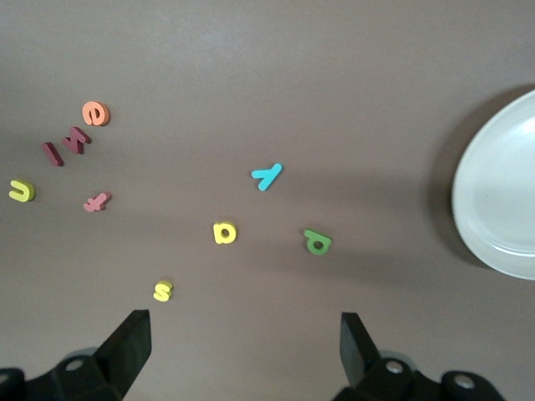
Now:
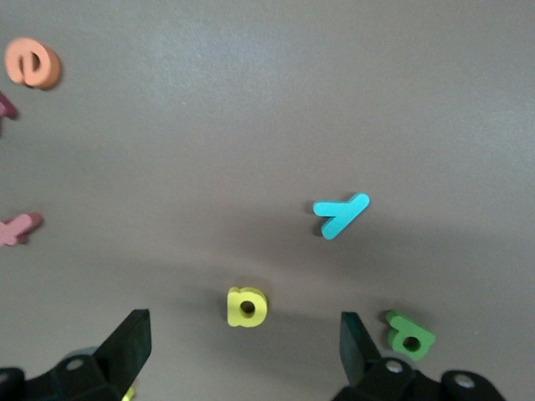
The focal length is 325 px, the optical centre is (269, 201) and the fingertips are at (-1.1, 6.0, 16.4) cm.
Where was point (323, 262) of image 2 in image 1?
[263, 204]
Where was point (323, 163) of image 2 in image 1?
[255, 148]
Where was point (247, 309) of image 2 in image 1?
[225, 233]
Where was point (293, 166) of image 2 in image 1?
[239, 152]
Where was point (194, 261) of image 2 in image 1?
[193, 210]
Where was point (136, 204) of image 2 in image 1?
[159, 181]
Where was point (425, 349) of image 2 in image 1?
[326, 247]
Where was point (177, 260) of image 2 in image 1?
[184, 210]
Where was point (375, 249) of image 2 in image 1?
[291, 193]
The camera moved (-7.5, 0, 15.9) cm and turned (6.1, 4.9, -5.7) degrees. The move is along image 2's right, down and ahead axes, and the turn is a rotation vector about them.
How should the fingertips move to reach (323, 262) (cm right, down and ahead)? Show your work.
Same point in image 1: (263, 204)
Lens distortion: small
Corrected for the turn = (263, 204) rotated by (-6.1, -4.9, 5.7) degrees = (233, 237)
Shift in x = 233 − 323 = -90 px
Pixels from centre = 233 − 269 = -36 px
Depth = (focal length × move right − pixels from centre × move ahead) ÷ shift = (325 × (-7.5) − (-36) × 15.9) ÷ (-90) = (-2437.5 − (-572.4)) ÷ (-90) = -1865.1 ÷ (-90) = 20.7 cm
Right of the camera = (x − centre x) × depth ÷ focal length = (323 − 269) × 20.7 ÷ 325 = 3.4 cm
Down from the camera = (y − centre y) × depth ÷ focal length = (262 − 201) × 20.7 ÷ 325 = 3.9 cm
Offset = (right, down, depth) − fingertips = (3.4, 3.9, 20.7) − (-1.1, 6.0, 16.4) = (4.5, -2.1, 4.3) cm
Between the fingers? no
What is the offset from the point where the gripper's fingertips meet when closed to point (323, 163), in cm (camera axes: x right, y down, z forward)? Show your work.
Same point in image 1: (255, 148)
Lens distortion: small
Corrected for the turn = (255, 148) rotated by (-6.1, -4.9, 5.7) degrees = (231, 180)
Shift in x = 231 − 323 = -92 px
Pixels from centre = 231 − 269 = -38 px
Depth = (focal length × move right − pixels from centre × move ahead) ÷ shift = (325 × (-7.5) − (-38) × 15.9) ÷ (-92) = (-2437.5 − (-604.2)) ÷ (-92) = -1833.3 ÷ (-92) = 19.9 cm
Right of the camera = (x − centre x) × depth ÷ focal length = (323 − 269) × 19.9 ÷ 325 = 3.3 cm
Down from the camera = (y − centre y) × depth ÷ focal length = (163 − 201) × 19.9 ÷ 325 = -2.3 cm
Offset = (right, down, depth) − fingertips = (3.3, -2.3, 19.9) − (-1.1, 6.0, 16.4) = (4.4, -8.3, 3.5) cm
Between the fingers? no
